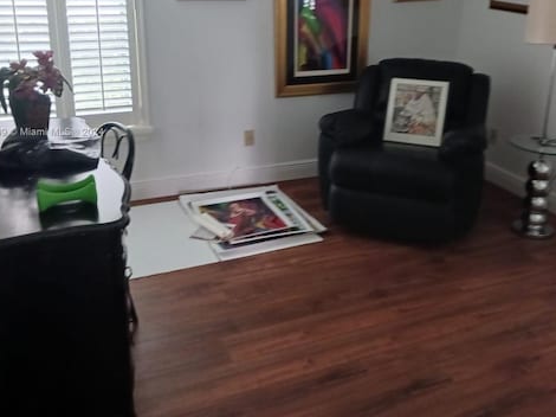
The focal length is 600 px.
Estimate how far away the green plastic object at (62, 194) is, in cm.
175.6
